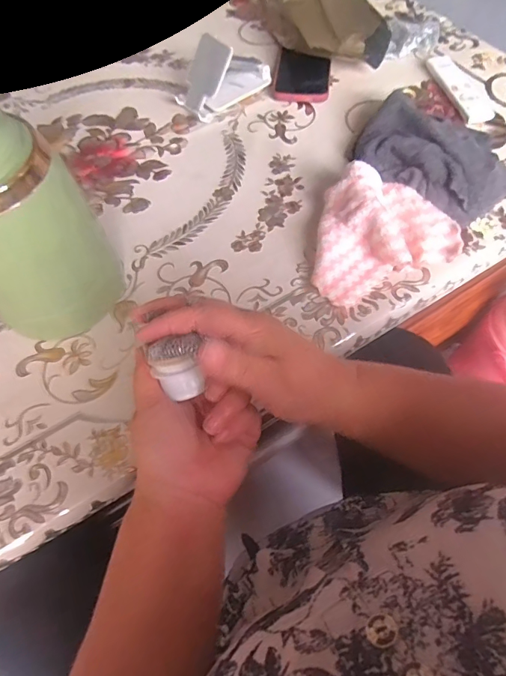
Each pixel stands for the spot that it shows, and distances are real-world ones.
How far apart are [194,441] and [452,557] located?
16.3cm

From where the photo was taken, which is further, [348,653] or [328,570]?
[328,570]

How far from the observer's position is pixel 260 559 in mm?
332

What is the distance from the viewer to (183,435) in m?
0.284

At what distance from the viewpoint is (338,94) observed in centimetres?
60.6

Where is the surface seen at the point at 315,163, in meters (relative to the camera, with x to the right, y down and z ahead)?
(0.081, -0.225, 0.550)

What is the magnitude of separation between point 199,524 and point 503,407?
0.751 ft

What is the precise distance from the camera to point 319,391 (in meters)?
0.279

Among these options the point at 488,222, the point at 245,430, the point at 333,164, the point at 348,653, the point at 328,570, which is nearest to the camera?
the point at 348,653

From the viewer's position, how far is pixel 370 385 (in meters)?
0.292

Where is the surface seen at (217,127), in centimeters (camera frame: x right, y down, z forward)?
(-4.9, -29.3, 59.0)

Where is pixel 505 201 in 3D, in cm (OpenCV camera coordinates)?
(30.2, -16.4, 50.8)

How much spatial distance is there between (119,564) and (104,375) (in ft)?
0.657

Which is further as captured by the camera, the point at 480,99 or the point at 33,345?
the point at 480,99

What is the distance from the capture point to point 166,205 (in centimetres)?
52.2

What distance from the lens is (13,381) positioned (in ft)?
1.383

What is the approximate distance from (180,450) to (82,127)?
1.726 feet

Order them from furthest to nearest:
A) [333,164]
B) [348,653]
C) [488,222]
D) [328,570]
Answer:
[333,164] > [488,222] > [328,570] > [348,653]

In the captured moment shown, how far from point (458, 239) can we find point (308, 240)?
0.160 meters

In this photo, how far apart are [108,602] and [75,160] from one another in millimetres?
517

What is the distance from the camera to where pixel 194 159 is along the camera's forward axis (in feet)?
1.837

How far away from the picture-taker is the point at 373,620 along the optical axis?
205 millimetres

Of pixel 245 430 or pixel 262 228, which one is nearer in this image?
pixel 245 430
